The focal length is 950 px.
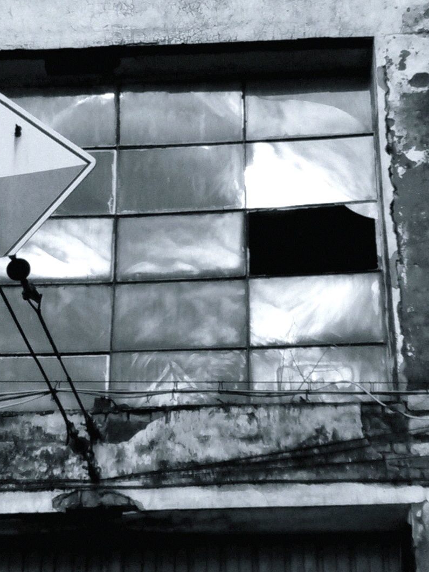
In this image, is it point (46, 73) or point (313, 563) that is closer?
point (313, 563)

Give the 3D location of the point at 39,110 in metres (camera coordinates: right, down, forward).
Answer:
(-1.33, -1.33, 7.18)

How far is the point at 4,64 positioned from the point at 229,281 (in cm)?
237

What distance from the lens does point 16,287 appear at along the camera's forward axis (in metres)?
6.73

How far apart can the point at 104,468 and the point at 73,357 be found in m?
0.93

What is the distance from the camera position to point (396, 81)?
21.6ft

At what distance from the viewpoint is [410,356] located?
19.5ft

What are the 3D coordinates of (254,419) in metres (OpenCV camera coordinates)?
(0.24, 0.82, 5.87)

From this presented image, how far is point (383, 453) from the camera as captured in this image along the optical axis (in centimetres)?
574

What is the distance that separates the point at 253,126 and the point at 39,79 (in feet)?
5.52

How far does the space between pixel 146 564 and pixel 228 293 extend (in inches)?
73.2

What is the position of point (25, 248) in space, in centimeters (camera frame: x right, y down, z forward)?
(-135, -27, 679)

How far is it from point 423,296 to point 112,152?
2491 mm

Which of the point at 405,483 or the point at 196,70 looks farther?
the point at 196,70

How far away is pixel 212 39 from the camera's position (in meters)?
6.83

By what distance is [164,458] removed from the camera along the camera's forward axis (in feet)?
19.1

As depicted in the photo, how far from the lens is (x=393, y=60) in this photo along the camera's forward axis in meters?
6.65

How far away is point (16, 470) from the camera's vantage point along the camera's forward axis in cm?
585

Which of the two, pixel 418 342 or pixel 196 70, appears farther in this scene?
pixel 196 70

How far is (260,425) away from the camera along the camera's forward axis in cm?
585

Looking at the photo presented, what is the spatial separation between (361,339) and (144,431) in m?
1.58
